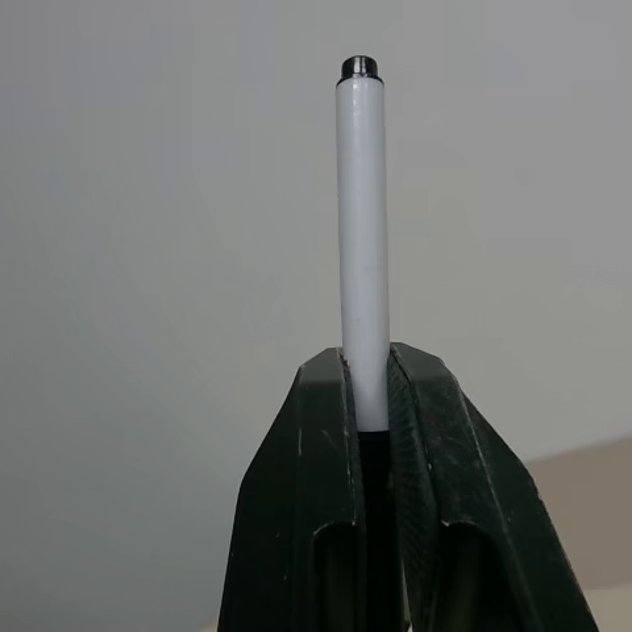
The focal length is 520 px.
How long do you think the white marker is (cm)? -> Roughly 6.4 cm.
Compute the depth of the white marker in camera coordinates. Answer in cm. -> Approximately 9.1 cm.
